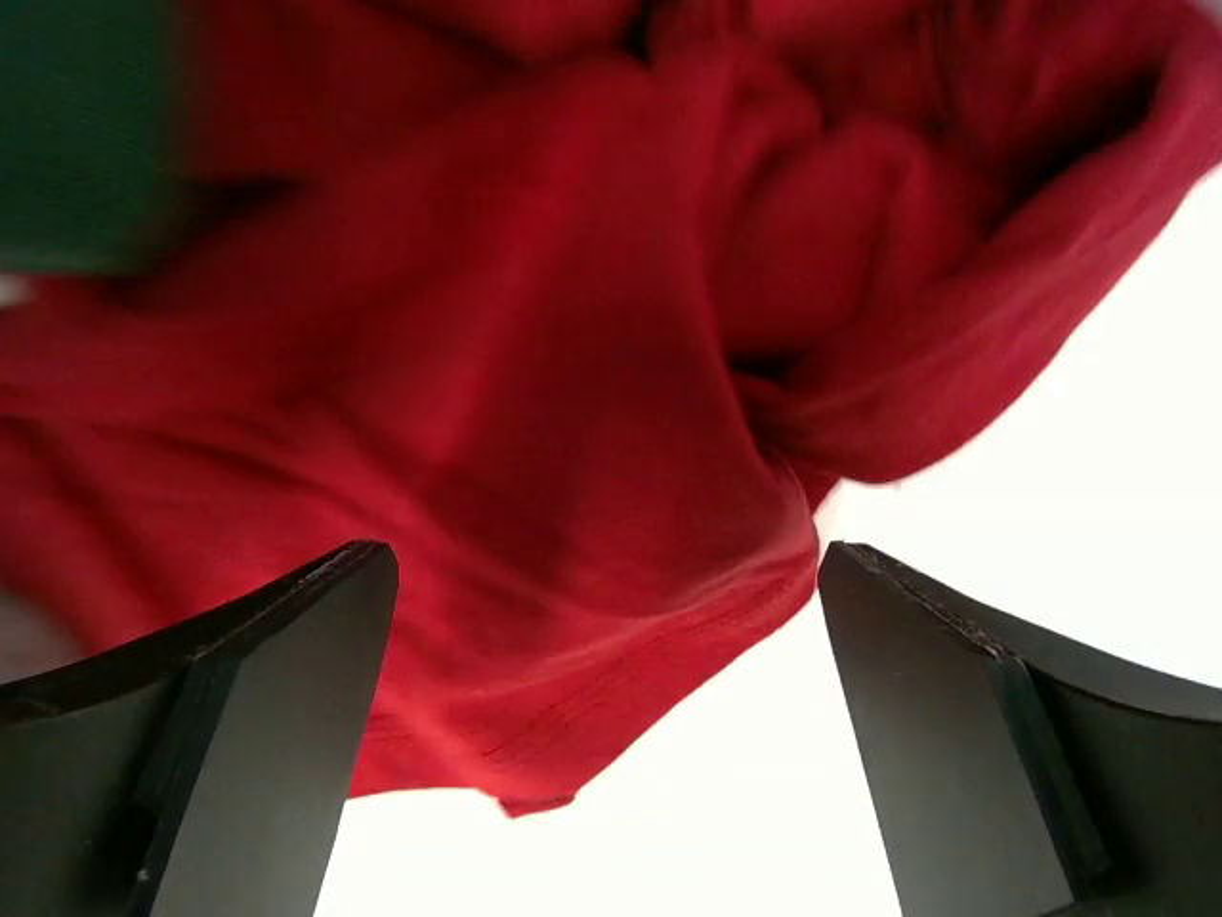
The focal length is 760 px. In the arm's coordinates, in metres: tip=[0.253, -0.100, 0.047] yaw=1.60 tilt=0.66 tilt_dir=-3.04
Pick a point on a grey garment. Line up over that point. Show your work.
Grey garment: at (35, 648)
Where the gripper would land: (612, 523)
Gap right in the picture ≈ -0.158 m
Gap up in the picture ≈ -0.039 m
Picture right, in the arm's axes = (cos(yaw), sin(yaw)) = (cos(1.60), sin(1.60)) = (-0.029, 1.000)
Picture up, in the arm's axes = (-sin(yaw), cos(yaw)) = (-1.000, -0.029)
Move = gap right × picture right + gap up × picture up = -0.158 × (-0.029, 1.000) + (-0.039) × (-1.000, -0.029) = (0.044, -0.157) m
Goal = tip + move = (0.253, -0.100) + (0.044, -0.157) = (0.297, -0.257) m
Distance to move = √(0.044² + (-0.157)²) = 0.163 m
Lined up before moving (within 0.02 m)? 0.163 ≥ 0.02, so no
